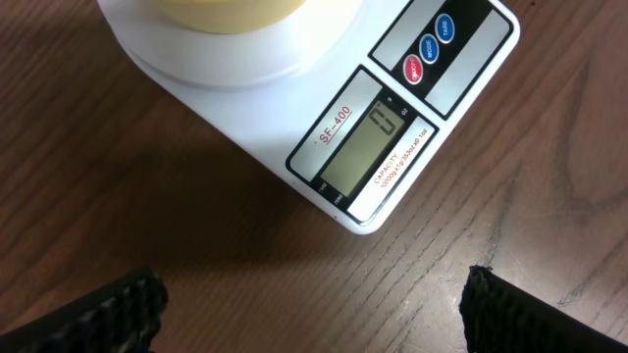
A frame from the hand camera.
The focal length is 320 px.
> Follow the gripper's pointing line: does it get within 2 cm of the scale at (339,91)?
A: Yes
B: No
B
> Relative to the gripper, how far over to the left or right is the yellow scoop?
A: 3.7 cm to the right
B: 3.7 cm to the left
B
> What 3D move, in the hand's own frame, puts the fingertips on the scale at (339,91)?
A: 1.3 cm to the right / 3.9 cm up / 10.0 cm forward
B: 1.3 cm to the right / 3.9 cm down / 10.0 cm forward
A
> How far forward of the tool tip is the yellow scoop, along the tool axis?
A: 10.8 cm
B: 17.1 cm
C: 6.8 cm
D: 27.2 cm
C
